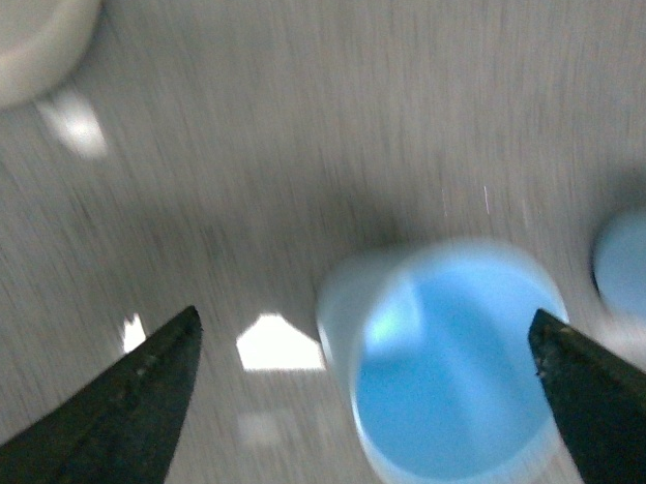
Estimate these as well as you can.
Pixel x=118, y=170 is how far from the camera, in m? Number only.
0.179

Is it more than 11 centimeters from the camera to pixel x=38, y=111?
yes

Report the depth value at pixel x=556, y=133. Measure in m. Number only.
0.231

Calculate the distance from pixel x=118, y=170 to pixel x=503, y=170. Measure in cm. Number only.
19.1

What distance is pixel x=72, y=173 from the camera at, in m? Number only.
0.175

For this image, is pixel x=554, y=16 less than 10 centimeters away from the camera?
no

